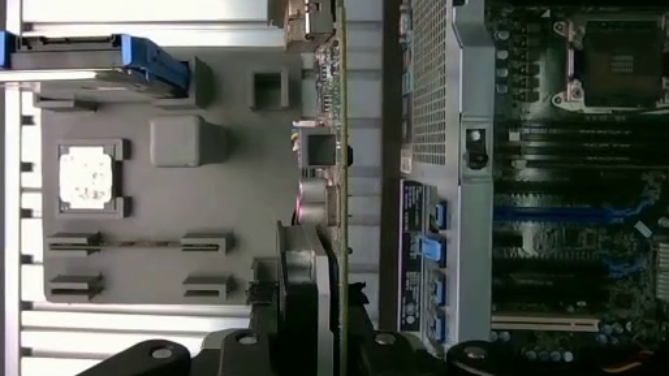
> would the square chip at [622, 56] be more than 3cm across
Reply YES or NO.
YES.
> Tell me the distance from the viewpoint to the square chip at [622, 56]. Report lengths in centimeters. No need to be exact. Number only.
38
